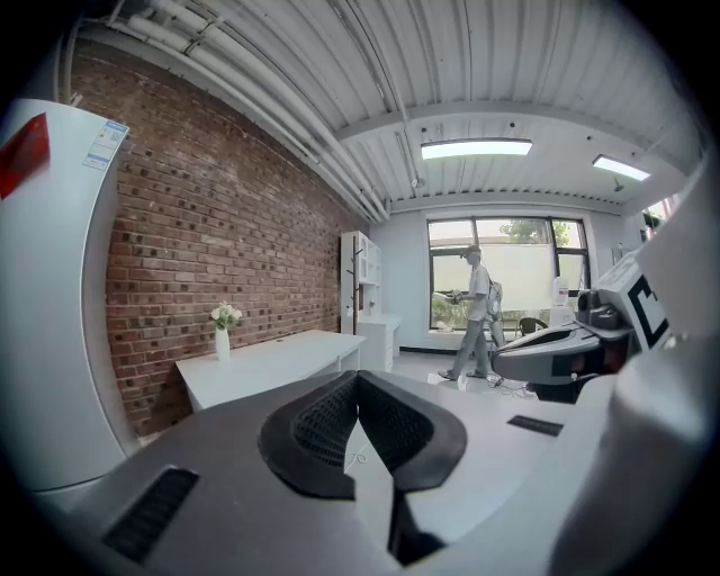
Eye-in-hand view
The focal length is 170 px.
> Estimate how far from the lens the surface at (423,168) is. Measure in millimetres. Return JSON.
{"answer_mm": 2081}
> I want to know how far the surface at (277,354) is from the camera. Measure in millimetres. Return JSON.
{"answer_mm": 945}
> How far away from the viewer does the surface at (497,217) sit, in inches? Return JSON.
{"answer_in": 103.8}
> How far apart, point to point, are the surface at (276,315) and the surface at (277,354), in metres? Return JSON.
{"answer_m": 0.444}
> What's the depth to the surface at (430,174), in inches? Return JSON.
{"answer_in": 87.1}
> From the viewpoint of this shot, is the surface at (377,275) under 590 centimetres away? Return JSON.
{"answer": true}
